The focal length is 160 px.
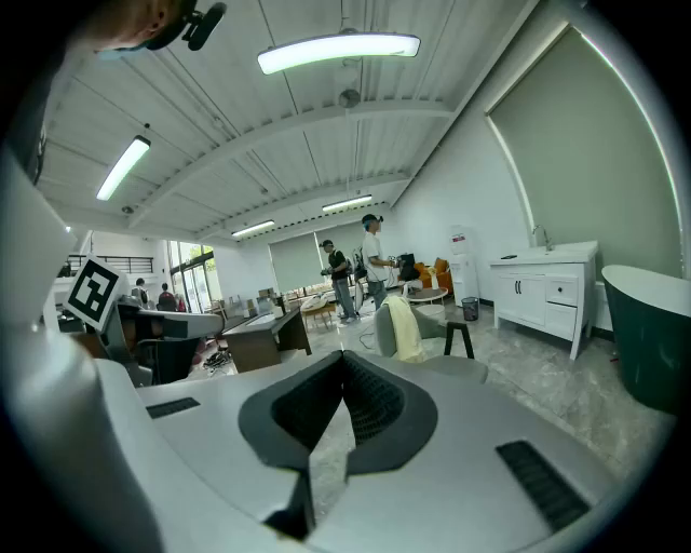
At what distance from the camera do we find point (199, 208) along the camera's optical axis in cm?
243.0

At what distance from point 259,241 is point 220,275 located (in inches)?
75.83

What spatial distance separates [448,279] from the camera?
2.702 metres

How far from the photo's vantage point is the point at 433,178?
2616mm

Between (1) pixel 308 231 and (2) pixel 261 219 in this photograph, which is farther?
(1) pixel 308 231

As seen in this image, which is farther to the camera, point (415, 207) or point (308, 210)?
point (308, 210)

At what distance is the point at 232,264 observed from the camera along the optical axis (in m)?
4.837

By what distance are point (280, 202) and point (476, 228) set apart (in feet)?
12.123

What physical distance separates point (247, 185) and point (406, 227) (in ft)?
13.040

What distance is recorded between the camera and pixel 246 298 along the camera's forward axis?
4859mm

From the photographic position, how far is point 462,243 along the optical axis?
217.4cm

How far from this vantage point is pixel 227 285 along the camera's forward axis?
484.9 centimetres

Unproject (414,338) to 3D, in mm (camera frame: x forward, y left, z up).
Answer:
(856, -388, -366)

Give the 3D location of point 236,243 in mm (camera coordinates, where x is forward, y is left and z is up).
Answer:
(4867, 3678, 1043)

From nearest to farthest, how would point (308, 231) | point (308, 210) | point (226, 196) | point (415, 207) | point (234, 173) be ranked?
point (234, 173) → point (226, 196) → point (415, 207) → point (308, 210) → point (308, 231)

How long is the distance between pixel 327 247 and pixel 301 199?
1.246 metres

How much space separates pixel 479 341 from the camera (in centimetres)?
133.8

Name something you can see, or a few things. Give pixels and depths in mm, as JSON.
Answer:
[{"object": "clothing", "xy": [405, 327], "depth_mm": 863}]
